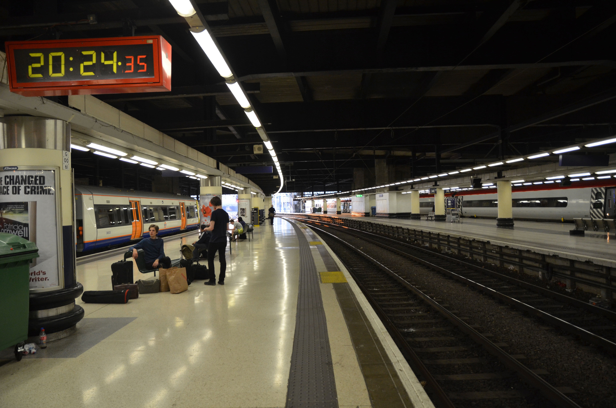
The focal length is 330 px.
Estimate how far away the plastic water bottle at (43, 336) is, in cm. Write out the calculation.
Edge pixels: (42, 327), (42, 348)
True size ≈ 24.1 cm
Size in pixels = 348 - 327 = 21 px
Depth = focal length * true size / size in pixels = 330 * 24.1 / 21 = 378.7 cm
